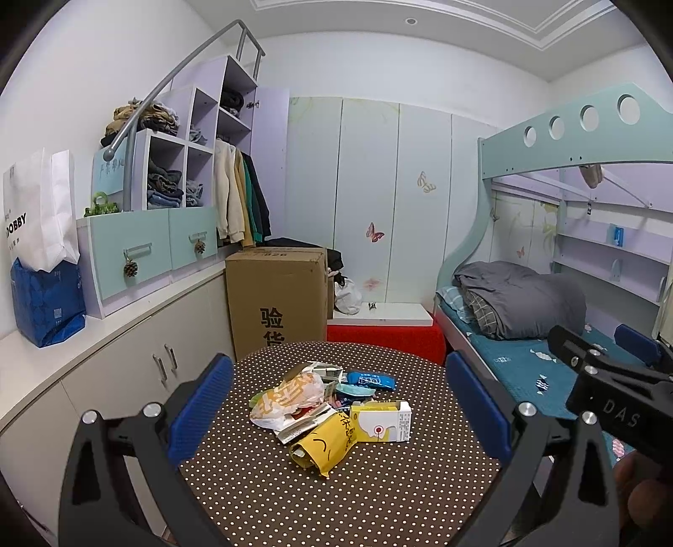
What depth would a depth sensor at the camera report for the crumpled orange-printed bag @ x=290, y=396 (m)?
0.373m

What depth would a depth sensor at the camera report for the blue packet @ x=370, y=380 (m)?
0.480m

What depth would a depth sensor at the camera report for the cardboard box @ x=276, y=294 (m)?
1.130m

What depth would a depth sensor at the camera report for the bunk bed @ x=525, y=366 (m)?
0.942m

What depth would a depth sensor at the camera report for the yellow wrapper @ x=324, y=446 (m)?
0.285m

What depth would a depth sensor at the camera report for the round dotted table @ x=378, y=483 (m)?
0.267m

